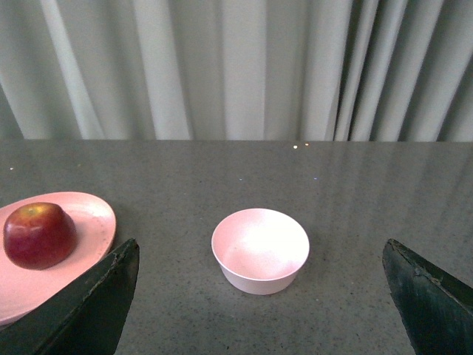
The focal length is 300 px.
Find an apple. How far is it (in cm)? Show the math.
Position in the image: (40, 233)
Edge pixels: (28, 204), (49, 266)
Size in the image = √((49 − 28)² + (266 − 204)²) = 65 px
Real size ≈ 8.8 cm
Distance = focal length × real size / size in the image = 300 × 8.8 / 65 = 40.6 cm
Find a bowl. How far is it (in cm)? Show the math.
Position in the image: (260, 245)
Edge pixels: (243, 210), (282, 289)
Size in the image = √((282 − 243)² + (289 − 210)²) = 88 px
Real size ≈ 12.5 cm
Distance = focal length × real size / size in the image = 300 × 12.5 / 88 = 42.6 cm
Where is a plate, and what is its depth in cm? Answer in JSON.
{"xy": [25, 288], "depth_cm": 36.3}
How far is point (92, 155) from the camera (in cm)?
67.4
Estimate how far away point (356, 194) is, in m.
0.54
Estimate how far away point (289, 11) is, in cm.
57.2
